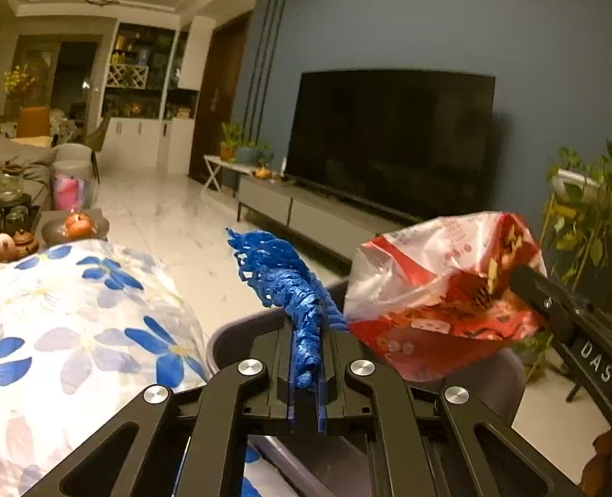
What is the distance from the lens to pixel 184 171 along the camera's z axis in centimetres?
407.6

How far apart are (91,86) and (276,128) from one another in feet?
10.912

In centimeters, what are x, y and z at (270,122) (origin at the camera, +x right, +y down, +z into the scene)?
(-33.6, -116.9, 265.2)

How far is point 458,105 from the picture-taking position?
1.240m

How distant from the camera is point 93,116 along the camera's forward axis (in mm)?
3426

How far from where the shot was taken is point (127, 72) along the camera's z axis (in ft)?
11.421

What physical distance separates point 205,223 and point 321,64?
5.152ft

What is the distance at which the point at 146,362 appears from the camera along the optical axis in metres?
0.219

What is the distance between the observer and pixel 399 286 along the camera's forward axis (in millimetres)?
212

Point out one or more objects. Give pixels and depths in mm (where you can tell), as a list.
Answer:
- grey bin (231,341): 236 mm
- blue-flowered cloth (61,316): 213 mm
- blue foam fruit net (277,273)

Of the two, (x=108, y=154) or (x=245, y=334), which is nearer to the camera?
(x=245, y=334)

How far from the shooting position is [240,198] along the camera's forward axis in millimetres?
2378

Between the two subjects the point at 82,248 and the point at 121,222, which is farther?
the point at 121,222

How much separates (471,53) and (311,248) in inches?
64.71

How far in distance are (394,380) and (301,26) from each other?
9.551 feet

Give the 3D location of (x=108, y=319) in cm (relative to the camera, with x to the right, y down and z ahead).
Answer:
(-18.9, 7.0, 24.2)

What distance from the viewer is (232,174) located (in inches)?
118.70

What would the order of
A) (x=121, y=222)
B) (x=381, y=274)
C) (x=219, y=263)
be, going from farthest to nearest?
(x=121, y=222)
(x=219, y=263)
(x=381, y=274)
